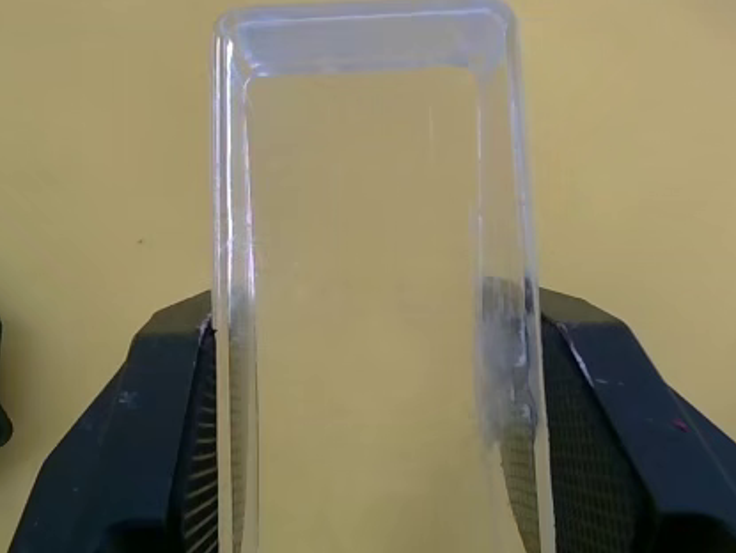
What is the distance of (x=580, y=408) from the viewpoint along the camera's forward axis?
0.239ft

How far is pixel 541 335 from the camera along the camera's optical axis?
0.083m

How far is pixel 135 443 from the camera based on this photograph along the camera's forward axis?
0.207ft

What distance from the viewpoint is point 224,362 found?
0.079 meters

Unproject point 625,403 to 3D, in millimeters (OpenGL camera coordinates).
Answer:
(25, -12, -70)

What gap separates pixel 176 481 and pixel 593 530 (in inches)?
1.60

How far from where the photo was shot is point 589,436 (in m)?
0.071

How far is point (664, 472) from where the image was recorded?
6.5cm

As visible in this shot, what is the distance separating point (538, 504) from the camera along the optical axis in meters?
0.080

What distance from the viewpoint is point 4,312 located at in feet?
0.500

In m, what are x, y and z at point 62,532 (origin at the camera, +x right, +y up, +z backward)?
(-0.026, -0.022, -0.058)

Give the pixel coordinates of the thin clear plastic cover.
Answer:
(373, 302)
